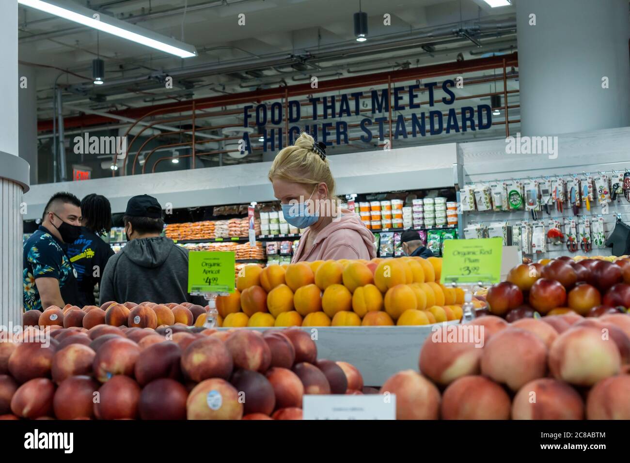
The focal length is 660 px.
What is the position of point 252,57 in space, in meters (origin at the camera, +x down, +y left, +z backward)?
(-2.95, 1.06, -11.25)

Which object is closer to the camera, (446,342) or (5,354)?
(446,342)

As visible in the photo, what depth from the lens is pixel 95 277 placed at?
4590mm

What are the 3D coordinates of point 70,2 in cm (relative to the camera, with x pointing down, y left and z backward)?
(-239, 255, -691)

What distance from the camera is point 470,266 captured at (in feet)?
5.54

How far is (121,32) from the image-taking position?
7.65 meters

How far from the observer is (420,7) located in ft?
35.9

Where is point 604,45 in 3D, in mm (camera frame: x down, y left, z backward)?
(-1900, -2953, -6758)

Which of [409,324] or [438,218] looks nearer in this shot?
[409,324]

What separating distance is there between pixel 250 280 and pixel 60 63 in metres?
12.3

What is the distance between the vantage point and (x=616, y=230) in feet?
19.7

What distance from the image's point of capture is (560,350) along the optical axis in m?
0.94

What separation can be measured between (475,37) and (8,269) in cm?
917

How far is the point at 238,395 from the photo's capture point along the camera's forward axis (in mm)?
1075

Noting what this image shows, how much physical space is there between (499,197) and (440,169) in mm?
839

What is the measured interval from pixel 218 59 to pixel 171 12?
7.97 ft

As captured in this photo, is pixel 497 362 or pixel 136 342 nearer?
pixel 497 362

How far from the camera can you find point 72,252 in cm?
443

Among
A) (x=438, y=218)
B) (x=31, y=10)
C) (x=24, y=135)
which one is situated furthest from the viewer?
(x=24, y=135)

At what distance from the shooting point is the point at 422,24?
1123 cm

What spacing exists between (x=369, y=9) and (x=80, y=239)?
7451mm

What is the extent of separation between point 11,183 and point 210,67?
9.66m

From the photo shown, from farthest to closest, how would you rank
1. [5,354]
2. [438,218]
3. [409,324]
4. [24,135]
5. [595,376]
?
[24,135] > [438,218] > [409,324] > [5,354] > [595,376]
